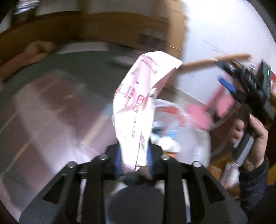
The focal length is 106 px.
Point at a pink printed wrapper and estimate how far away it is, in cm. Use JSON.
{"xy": [138, 110], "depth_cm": 10.0}
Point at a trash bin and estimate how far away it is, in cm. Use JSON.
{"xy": [195, 137], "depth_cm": 33.9}
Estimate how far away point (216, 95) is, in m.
0.810
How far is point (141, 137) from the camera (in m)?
0.099
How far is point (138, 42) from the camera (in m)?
0.999
